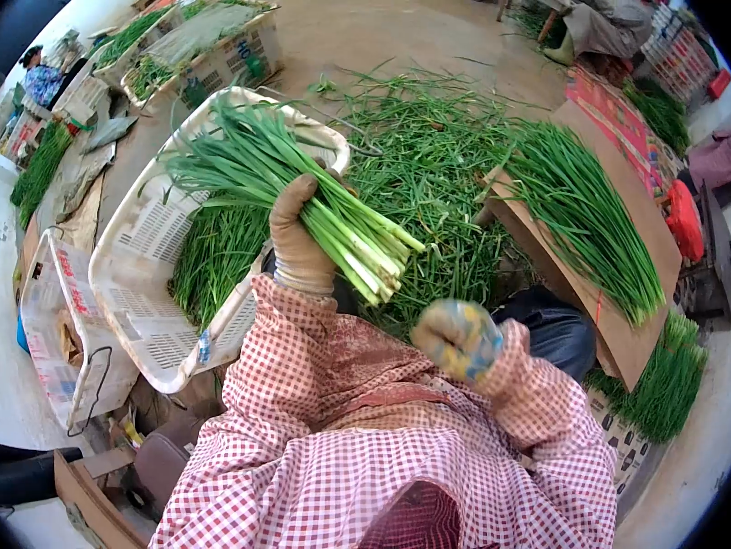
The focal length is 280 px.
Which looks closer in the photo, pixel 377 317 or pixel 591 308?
pixel 591 308

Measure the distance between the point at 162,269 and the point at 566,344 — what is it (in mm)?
1124

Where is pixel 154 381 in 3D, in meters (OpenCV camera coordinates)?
(-0.455, 0.239, 0.449)

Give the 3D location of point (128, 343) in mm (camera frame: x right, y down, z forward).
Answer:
(-545, 166, 461)

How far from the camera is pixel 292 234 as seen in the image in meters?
0.27

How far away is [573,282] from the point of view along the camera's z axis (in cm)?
42.1

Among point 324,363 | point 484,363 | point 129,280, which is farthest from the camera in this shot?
point 129,280

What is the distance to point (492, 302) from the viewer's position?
829mm

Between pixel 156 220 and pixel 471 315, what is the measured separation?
87.6 centimetres

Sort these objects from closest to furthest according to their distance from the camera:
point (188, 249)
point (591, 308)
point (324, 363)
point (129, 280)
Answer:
point (324, 363) < point (591, 308) < point (129, 280) < point (188, 249)

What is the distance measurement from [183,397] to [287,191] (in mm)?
954

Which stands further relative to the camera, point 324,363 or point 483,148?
point 483,148

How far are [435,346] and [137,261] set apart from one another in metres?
0.89

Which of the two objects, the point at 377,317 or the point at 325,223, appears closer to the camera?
the point at 325,223

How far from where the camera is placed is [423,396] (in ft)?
1.13

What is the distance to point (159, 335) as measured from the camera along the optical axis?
1.966ft

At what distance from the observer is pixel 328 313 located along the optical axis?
0.30 meters

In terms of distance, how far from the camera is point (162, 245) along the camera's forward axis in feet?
2.44

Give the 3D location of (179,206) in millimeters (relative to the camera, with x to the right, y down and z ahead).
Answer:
(-587, -216, 730)

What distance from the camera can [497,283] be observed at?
83.4 cm

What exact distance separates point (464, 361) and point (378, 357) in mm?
225

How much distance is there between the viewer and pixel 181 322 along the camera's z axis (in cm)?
74.1

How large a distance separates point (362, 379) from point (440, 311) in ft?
0.60
